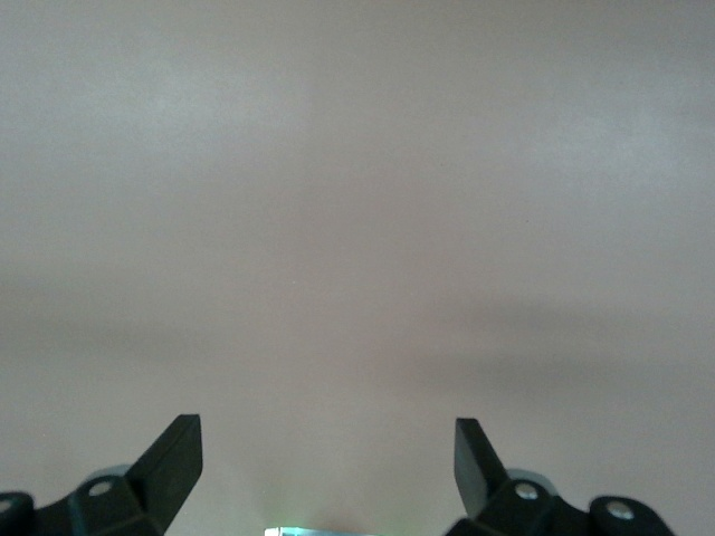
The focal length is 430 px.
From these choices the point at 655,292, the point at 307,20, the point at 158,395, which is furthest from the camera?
the point at 158,395

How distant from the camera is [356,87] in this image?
20.84 inches

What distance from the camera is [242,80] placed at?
1.738 ft

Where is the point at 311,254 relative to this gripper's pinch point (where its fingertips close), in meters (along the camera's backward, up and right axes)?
(-0.404, 0.080, -0.054)

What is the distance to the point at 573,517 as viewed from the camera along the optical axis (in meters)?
0.102

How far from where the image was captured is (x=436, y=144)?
21.28 inches

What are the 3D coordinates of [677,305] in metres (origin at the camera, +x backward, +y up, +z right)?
(-0.572, -0.048, 0.424)

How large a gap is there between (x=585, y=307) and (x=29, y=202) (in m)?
0.748

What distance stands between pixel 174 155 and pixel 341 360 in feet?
1.131

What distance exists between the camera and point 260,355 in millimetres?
595

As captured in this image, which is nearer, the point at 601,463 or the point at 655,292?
the point at 655,292

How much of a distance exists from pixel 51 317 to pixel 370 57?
54.8 centimetres

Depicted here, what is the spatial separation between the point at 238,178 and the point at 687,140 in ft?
1.859

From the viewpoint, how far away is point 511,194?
55.0 cm

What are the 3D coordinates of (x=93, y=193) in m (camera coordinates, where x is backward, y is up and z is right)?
(-0.557, 0.099, -0.347)

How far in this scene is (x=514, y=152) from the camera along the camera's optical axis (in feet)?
1.774

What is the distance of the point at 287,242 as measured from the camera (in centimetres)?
56.6

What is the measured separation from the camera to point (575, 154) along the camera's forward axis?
540 millimetres

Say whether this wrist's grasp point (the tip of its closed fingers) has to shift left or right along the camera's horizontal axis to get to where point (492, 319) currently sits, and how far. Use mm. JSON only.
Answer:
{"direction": "right", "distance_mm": 188}

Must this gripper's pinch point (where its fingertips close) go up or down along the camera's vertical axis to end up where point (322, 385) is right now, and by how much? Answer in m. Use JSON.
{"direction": "down", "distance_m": 0.102}

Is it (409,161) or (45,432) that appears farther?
(45,432)

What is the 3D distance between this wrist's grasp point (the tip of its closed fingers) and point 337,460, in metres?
0.507

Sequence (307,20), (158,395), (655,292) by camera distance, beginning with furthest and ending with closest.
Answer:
(158,395)
(655,292)
(307,20)

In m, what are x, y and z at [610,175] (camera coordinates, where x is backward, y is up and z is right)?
(-0.544, 0.119, 0.317)

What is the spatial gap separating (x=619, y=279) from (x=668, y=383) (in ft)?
0.553

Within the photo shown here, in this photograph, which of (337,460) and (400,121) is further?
(337,460)

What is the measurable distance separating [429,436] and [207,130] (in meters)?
0.509
